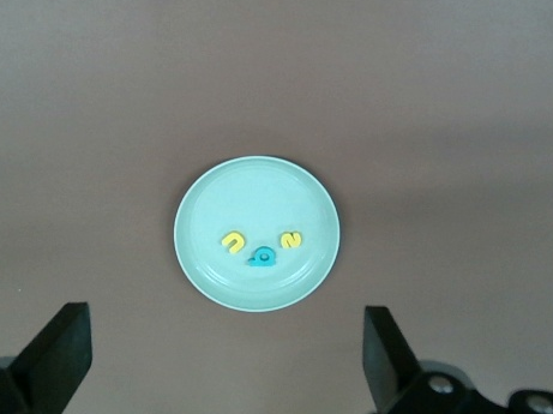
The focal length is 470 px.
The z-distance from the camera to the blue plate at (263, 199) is 569 mm.
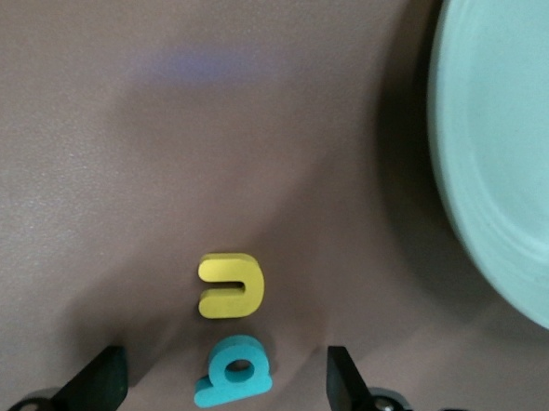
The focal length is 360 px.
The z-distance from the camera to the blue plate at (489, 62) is 130 mm.
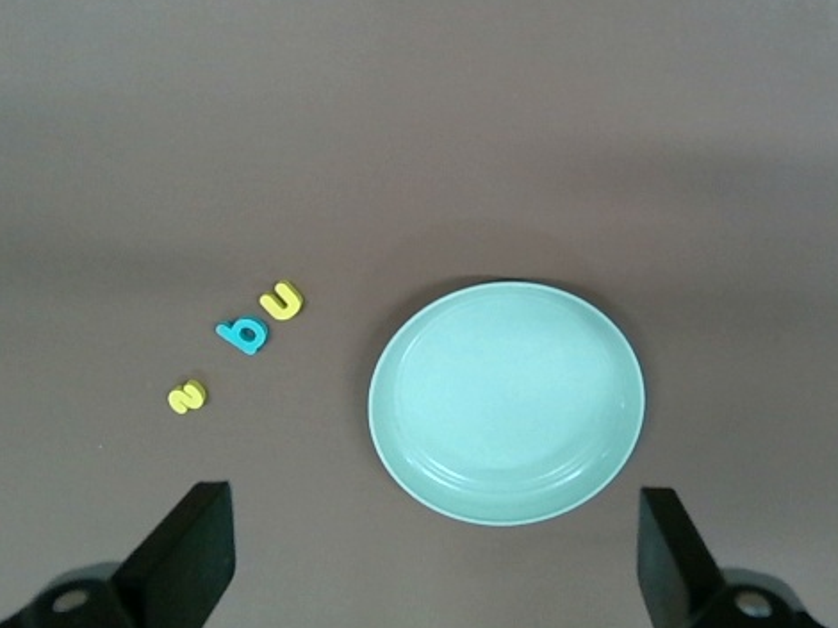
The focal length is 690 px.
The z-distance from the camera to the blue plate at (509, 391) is 515 mm.
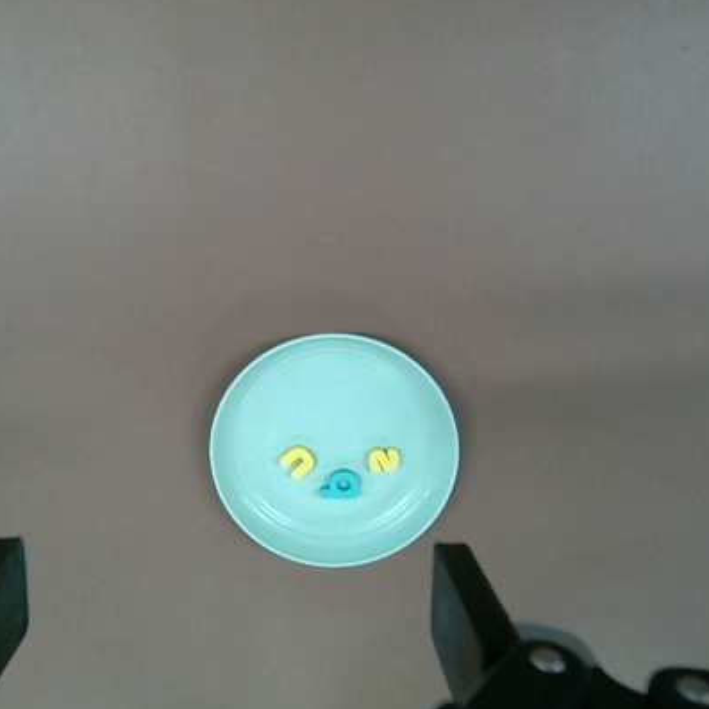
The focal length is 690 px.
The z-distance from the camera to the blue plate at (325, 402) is 566 mm.
